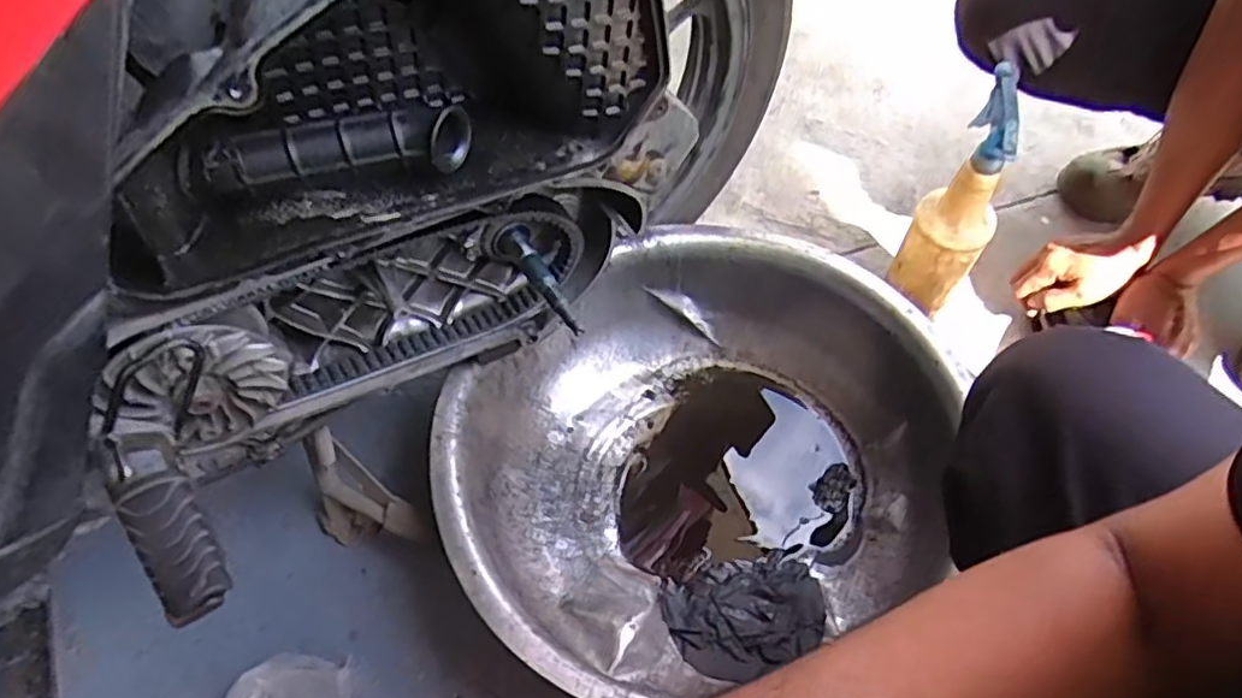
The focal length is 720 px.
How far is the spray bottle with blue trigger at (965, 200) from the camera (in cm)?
75.4
